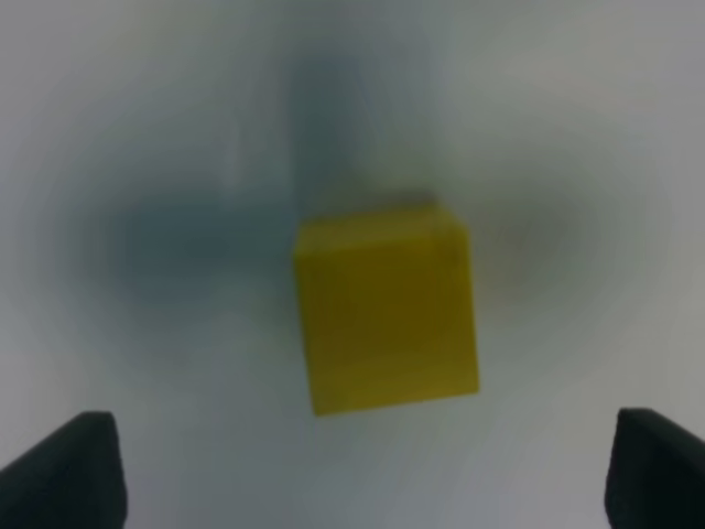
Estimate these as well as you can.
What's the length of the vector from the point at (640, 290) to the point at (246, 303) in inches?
4.9
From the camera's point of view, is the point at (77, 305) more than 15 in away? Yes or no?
no
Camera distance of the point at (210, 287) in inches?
8.3
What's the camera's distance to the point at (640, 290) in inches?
8.4
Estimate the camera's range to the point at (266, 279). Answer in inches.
8.3
